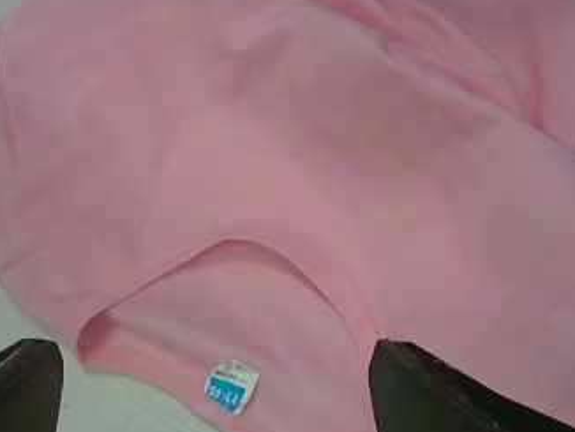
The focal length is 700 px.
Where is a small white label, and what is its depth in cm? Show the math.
Pixel: (231, 383)
Edge pixels: (209, 374), (250, 395)
Size in pixels = √((250 - 209)² + (395 - 374)²) = 46 px
True size ≈ 2.5 cm
Distance from the camera = focal length × true size / size in pixels = 700 × 2.5 / 46 = 38.0 cm
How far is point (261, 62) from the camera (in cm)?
40.2
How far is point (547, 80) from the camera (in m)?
0.386
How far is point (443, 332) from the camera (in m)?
0.360
